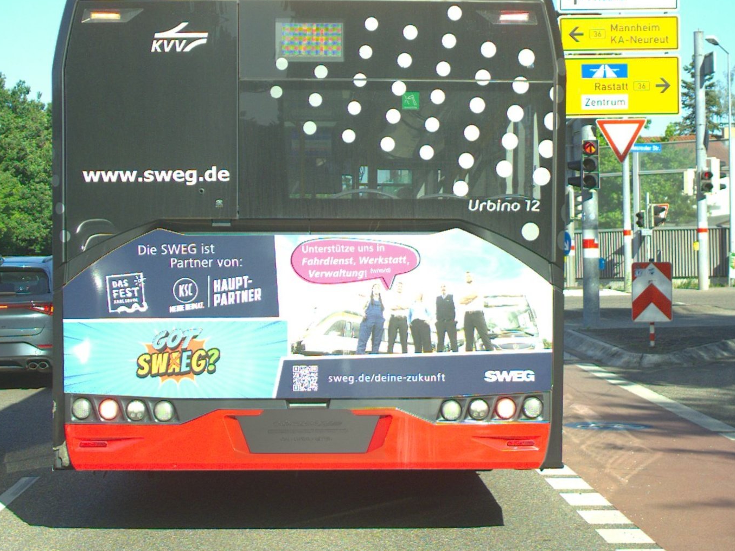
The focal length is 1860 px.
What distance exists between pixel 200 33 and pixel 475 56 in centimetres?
135

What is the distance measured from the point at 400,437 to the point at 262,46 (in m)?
2.01

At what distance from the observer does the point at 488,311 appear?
9.14 meters

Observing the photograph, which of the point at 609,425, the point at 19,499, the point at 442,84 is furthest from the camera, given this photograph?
the point at 609,425

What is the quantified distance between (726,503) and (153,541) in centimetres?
354

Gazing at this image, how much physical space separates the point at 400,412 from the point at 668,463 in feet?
14.8

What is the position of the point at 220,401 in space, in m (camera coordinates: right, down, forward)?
(-0.72, 0.61, 9.07)

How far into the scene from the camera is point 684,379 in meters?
20.6

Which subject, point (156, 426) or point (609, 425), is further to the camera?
point (609, 425)

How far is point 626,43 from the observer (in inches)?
1207

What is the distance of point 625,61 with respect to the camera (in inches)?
1208

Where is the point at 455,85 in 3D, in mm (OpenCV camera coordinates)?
(427, -918, 9027)

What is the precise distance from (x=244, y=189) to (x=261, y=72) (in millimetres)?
575

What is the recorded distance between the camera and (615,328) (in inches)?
1108

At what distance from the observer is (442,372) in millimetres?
9089

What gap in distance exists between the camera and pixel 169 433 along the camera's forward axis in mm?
9095

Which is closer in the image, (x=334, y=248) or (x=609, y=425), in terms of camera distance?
(x=334, y=248)

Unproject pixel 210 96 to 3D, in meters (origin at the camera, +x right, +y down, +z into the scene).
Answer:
(-0.76, -0.86, 9.05)

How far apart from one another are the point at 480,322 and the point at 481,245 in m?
0.37

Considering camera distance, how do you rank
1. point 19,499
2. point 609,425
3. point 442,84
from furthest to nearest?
point 609,425 → point 19,499 → point 442,84

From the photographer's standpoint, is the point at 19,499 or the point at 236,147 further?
the point at 19,499

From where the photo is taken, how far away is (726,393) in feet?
62.5

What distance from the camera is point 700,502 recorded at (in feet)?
36.2
